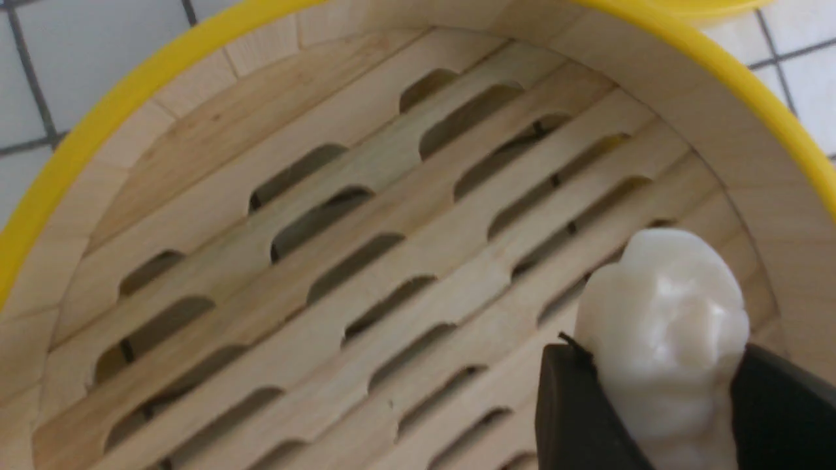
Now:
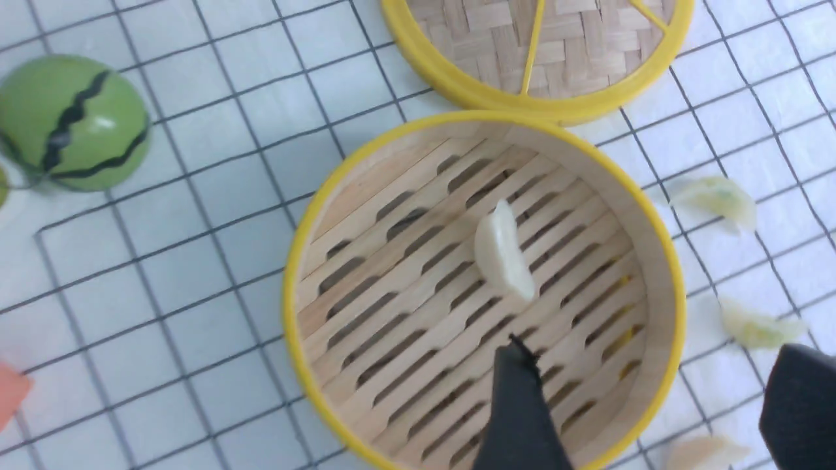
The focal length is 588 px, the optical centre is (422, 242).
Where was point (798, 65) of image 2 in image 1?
out of view
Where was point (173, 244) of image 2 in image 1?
out of view
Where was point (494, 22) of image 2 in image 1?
out of view
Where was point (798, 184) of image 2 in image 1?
out of view
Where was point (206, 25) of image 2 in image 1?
out of view
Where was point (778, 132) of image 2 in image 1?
out of view
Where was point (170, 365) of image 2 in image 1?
out of view
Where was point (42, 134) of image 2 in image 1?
out of view
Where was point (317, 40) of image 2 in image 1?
out of view
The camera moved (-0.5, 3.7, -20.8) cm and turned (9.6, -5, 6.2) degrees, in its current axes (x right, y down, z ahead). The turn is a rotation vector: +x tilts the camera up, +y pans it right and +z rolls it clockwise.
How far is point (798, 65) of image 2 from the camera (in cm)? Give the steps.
Match in image 1: out of view, so can't triangulate
Estimated depth ≈ 46.2 cm
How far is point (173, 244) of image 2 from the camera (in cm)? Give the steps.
Match in image 1: out of view, so can't triangulate
Estimated depth ≈ 38.4 cm
